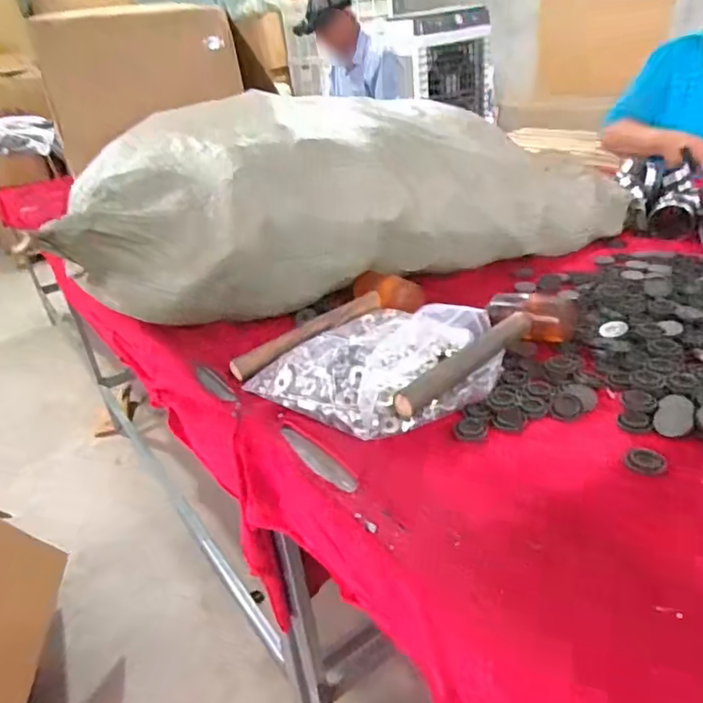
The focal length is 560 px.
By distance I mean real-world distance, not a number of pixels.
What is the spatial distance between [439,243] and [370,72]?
189.3cm

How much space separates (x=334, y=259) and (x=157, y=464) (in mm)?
1223

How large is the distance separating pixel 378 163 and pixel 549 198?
0.369 m

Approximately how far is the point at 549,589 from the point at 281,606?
478mm

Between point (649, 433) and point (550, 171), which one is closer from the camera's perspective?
point (649, 433)

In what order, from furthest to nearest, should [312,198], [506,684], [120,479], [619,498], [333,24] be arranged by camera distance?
[333,24] > [120,479] > [312,198] > [619,498] > [506,684]

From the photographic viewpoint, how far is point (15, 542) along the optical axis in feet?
3.388

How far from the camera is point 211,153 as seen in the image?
79.1 cm

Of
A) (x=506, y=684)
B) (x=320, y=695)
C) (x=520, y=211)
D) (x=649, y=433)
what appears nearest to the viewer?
(x=506, y=684)

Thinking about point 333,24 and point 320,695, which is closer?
point 320,695

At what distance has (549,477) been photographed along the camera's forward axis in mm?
515

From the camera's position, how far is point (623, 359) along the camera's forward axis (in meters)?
0.646

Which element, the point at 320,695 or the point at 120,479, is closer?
the point at 320,695

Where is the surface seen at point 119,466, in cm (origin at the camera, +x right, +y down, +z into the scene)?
(-73.7, 36.4, 178.5)

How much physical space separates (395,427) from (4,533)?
2.741 ft

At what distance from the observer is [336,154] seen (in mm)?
824

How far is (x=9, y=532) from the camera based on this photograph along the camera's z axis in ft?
3.353

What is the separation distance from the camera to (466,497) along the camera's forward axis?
1.637 ft

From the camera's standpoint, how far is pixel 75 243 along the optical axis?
655mm

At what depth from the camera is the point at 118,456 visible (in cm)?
181.7

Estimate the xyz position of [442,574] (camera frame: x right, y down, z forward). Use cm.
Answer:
(7.2, 17.7, 44.7)

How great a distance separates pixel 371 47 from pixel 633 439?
233.8cm

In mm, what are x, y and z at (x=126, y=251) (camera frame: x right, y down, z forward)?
(-281, -125, 704)
